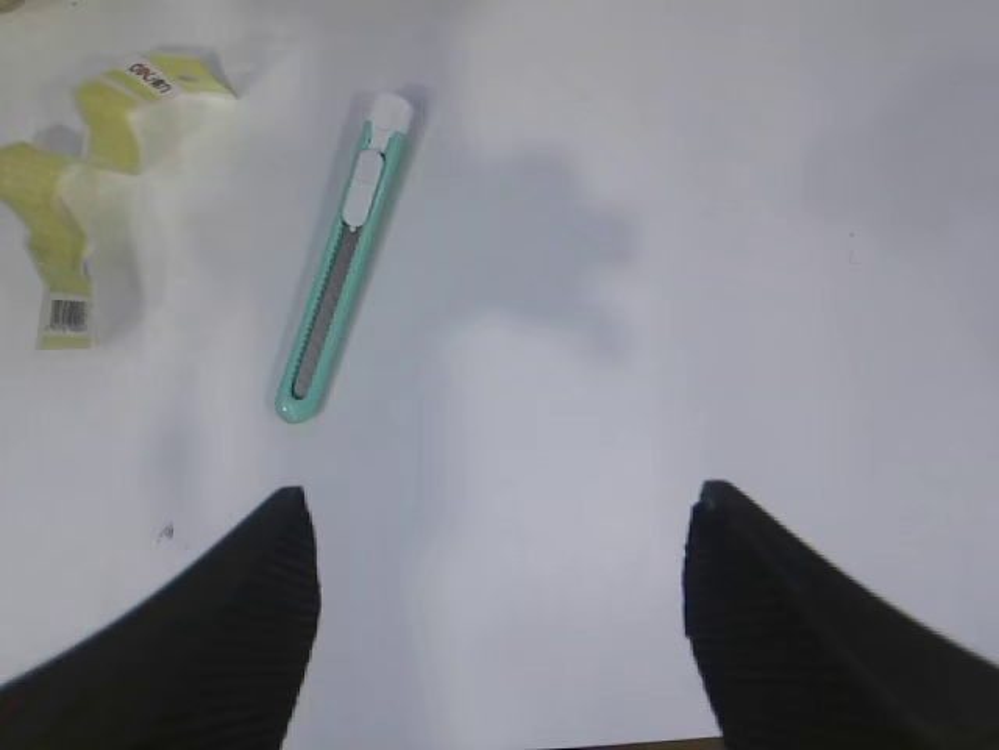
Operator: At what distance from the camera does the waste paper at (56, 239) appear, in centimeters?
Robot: Around 27.7 centimeters.
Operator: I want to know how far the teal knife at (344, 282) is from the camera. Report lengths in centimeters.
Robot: It's roughly 28.4 centimeters from the lens.
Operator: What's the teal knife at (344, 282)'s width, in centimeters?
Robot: Close to 1.8 centimeters.
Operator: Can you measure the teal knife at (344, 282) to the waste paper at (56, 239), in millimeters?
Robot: About 102 millimeters.
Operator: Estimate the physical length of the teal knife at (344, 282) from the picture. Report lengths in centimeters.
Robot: Somewhere around 12.6 centimeters.
